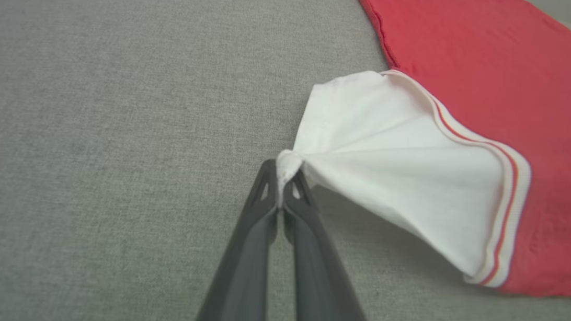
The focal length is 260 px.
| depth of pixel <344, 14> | 237 millimeters |
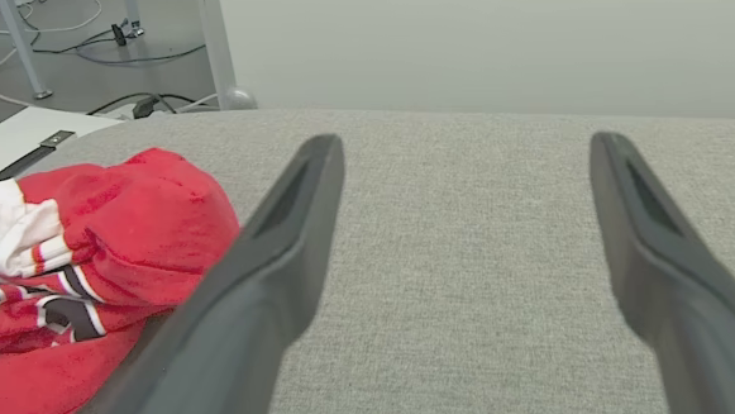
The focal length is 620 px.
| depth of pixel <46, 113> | 939 millimeters |
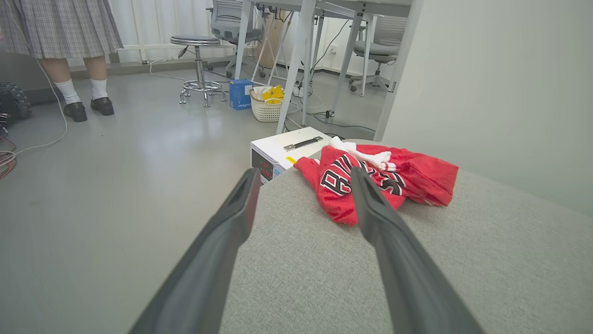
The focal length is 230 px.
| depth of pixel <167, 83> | 2243 millimeters |
